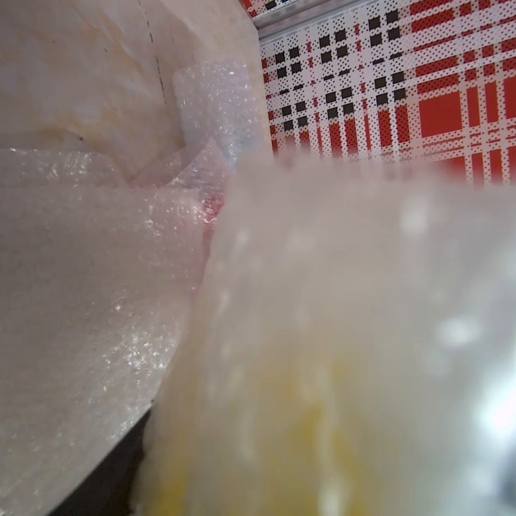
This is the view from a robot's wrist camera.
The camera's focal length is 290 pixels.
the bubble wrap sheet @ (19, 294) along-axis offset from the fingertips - 67 mm.
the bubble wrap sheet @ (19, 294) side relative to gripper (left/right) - Left.
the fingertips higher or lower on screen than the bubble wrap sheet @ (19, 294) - Lower.
